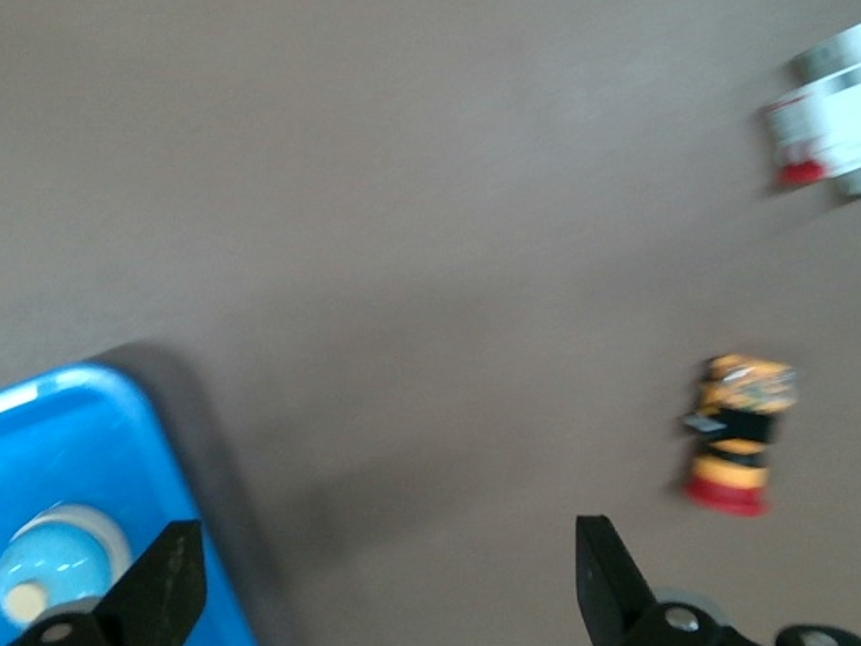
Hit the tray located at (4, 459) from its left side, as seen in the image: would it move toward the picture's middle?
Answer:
yes
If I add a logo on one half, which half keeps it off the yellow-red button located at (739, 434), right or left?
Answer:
left
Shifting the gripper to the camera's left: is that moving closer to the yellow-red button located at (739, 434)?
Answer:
no
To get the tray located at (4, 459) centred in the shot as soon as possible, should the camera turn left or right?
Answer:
left
